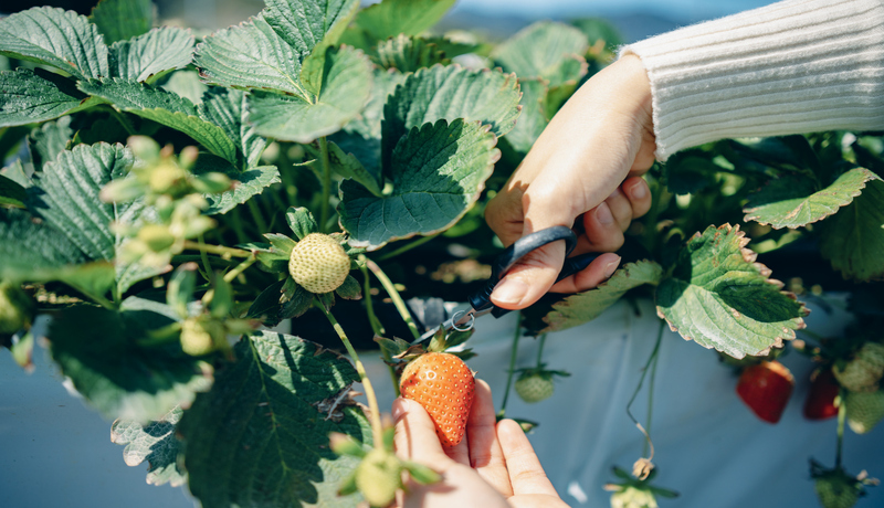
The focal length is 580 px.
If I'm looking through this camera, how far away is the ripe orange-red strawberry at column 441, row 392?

The ripe orange-red strawberry at column 441, row 392 is at a depth of 284 mm.

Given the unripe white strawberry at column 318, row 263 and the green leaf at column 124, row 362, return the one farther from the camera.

Comparing the green leaf at column 124, row 362 and the unripe white strawberry at column 318, row 263, the more distant object is the unripe white strawberry.

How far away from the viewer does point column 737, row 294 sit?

Point column 737, row 294 has a depth from the camera of 330 mm.

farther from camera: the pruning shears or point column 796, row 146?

Seen from the camera, of the pruning shears and point column 796, row 146 the further one is point column 796, row 146.

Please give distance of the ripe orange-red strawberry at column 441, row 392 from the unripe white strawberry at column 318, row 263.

The unripe white strawberry at column 318, row 263 lies at a distance from the ripe orange-red strawberry at column 441, row 392 of about 87 mm.

